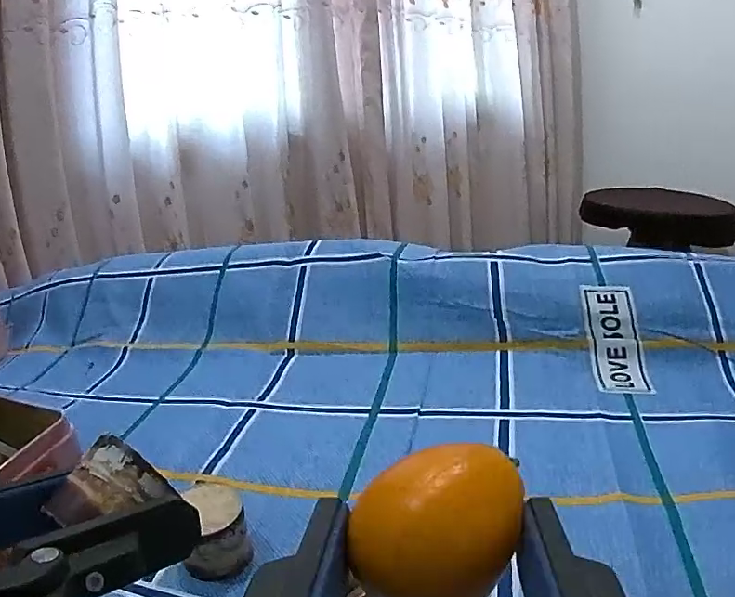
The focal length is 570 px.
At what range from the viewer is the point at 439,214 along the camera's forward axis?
184.6 centimetres

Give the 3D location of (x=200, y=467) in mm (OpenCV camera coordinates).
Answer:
(-92, 89, 291)

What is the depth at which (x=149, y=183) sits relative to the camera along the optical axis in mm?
1203

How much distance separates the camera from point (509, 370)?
35.8 centimetres

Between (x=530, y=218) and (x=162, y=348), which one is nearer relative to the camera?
(x=162, y=348)

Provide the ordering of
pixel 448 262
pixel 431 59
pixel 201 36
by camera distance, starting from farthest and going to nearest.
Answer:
1. pixel 431 59
2. pixel 201 36
3. pixel 448 262

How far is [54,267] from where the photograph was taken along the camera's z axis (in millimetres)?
1068

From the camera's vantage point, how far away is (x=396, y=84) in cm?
162.8

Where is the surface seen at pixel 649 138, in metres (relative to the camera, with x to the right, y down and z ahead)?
(1.186, -0.723, 2.184)

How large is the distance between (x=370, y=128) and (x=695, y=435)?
143.1 centimetres

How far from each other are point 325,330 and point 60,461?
0.716ft

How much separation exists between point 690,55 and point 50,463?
2521 mm

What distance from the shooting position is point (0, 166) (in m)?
0.939

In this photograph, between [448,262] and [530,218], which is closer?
[448,262]

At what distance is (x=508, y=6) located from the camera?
192.2 centimetres

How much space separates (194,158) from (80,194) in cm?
31.1

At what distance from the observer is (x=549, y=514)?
3.98 inches

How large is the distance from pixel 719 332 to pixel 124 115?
115.7 cm

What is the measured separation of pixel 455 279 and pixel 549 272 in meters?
0.068

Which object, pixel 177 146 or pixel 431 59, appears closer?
pixel 177 146

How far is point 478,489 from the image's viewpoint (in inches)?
4.10

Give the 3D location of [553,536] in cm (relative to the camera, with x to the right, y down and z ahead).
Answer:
(3.4, 4.3, 9.4)

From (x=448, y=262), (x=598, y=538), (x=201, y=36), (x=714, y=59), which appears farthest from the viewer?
(x=714, y=59)
